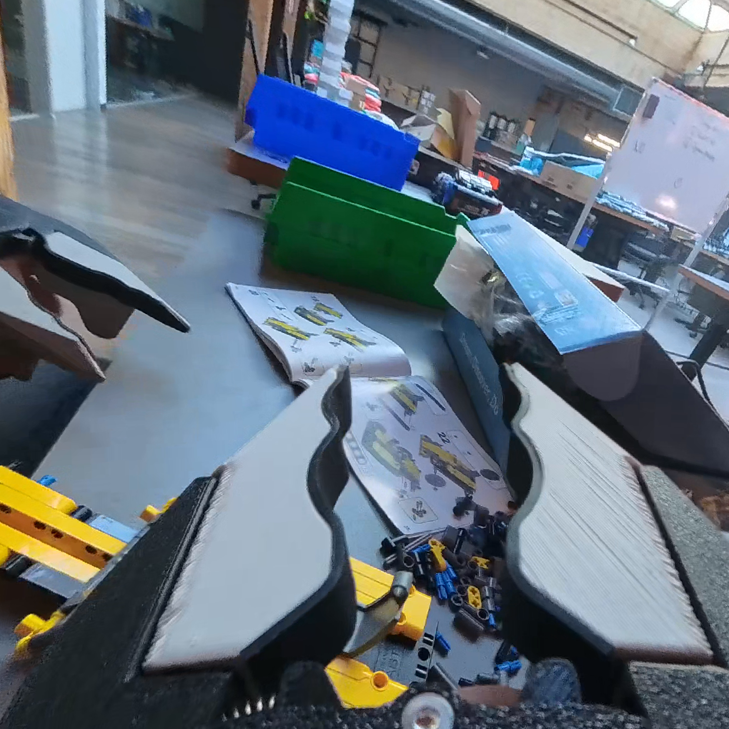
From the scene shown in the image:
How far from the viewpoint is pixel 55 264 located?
354 millimetres

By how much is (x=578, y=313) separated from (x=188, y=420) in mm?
275

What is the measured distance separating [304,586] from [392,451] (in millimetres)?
290

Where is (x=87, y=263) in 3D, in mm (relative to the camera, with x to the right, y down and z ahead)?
(-179, -63, 357)

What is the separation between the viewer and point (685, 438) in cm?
31.9

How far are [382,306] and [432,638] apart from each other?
0.458 metres

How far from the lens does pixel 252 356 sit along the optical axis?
0.430m

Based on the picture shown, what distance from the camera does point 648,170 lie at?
9.300ft

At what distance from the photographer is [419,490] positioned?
326 mm

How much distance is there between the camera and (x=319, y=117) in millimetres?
879

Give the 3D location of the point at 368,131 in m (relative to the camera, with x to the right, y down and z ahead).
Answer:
(0.019, -0.399, 0.887)

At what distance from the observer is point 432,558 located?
0.269 metres

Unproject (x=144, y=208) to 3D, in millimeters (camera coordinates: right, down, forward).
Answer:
(-1213, -862, 3062)

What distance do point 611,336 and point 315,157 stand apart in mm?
751

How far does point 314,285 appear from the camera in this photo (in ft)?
2.057

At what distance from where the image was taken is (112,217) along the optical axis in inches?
110.06
